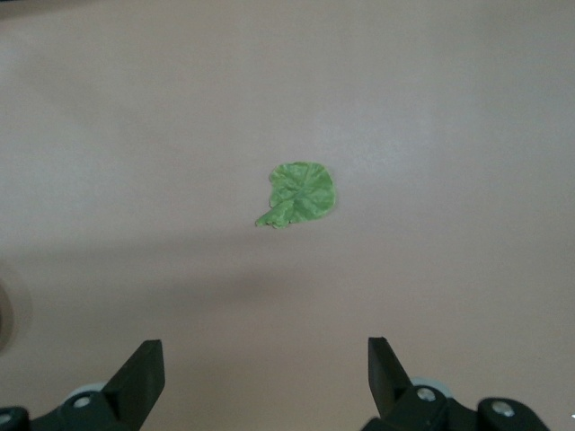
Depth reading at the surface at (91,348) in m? It's roughly 0.636 m from the lens.
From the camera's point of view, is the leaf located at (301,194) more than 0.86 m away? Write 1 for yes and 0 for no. 0
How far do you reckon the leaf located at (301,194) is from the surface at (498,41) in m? They're about 0.405 m apart.
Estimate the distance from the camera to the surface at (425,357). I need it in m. Roughly 0.611 m.
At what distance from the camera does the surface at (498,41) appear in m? Somewhere near 0.560 m.
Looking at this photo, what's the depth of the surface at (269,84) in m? The depth is 0.582 m.
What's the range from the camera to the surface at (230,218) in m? The depth is 0.604 m.
